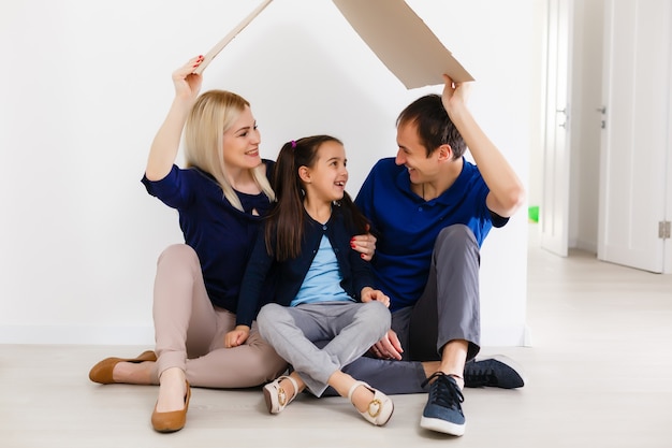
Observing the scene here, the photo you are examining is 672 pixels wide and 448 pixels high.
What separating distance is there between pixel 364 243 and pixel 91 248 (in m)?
0.93

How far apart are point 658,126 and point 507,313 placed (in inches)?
92.0

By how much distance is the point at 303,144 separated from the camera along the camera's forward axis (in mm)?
2018

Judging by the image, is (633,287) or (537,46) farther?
(537,46)

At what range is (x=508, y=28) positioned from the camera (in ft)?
7.55

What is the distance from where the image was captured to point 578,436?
1.53 m

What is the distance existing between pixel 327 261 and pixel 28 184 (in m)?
1.05

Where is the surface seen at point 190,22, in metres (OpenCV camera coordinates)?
(-0.44, -0.62, 2.32)

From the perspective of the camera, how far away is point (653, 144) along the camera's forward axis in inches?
165

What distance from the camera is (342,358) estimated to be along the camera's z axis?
5.66ft

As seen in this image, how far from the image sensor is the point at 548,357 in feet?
7.29

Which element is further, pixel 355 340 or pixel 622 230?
pixel 622 230

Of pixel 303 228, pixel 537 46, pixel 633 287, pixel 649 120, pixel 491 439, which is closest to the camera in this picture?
pixel 491 439

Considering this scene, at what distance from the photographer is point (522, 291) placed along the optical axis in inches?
93.0

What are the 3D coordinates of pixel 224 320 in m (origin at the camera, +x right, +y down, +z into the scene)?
(-0.29, 0.25, 1.98)

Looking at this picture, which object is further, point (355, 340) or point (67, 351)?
point (67, 351)

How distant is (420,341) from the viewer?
1.92 metres

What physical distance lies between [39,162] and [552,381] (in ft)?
5.40

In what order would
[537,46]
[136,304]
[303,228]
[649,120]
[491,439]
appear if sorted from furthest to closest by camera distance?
1. [537,46]
2. [649,120]
3. [136,304]
4. [303,228]
5. [491,439]

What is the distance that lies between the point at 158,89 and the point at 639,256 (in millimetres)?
3077

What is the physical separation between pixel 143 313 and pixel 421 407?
1.04 m

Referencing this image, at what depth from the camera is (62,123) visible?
2.34 metres

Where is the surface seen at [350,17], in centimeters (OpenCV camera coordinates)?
(4, -55, 202)
